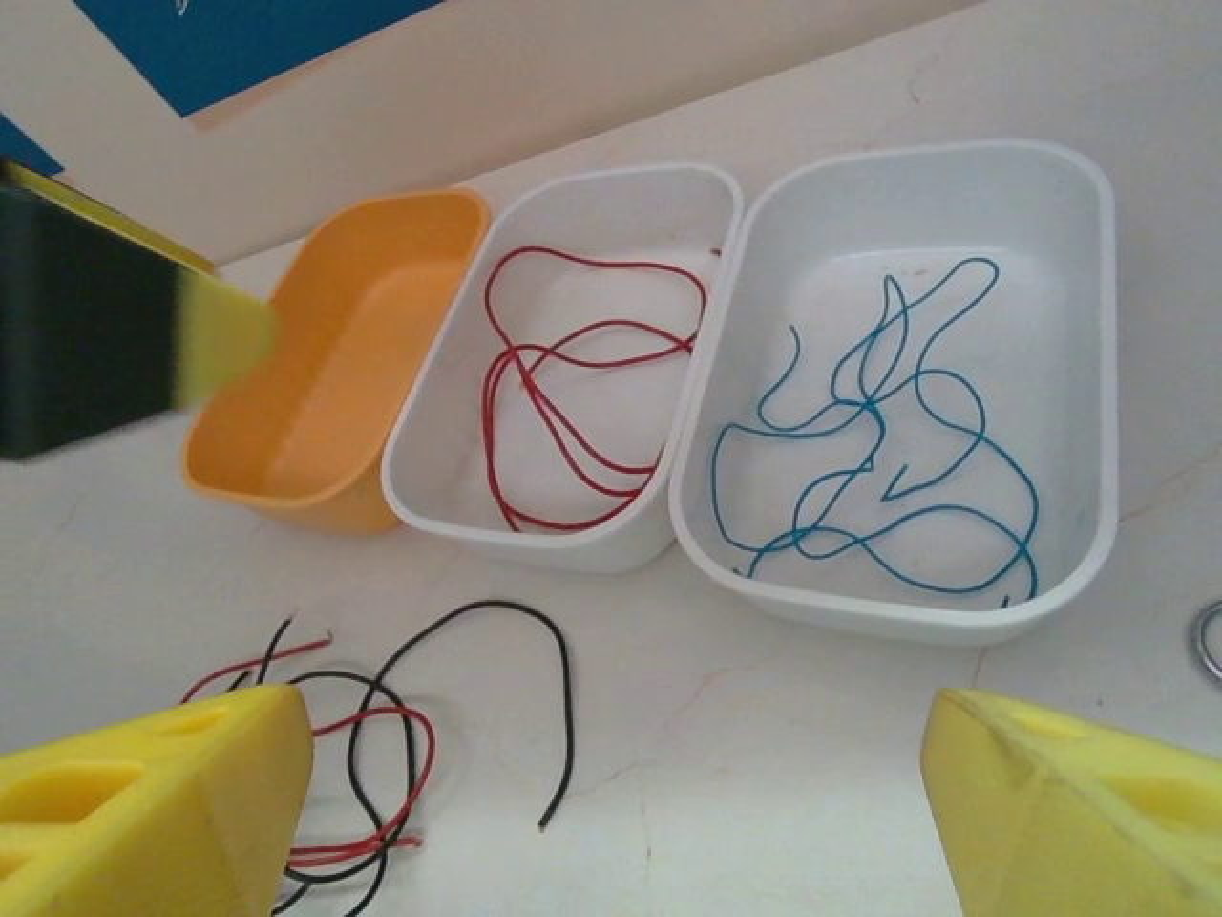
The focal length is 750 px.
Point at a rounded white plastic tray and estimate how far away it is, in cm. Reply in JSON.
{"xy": [850, 220], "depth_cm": 41.0}
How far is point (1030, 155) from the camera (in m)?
0.348
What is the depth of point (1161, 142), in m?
0.399
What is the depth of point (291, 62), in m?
0.552
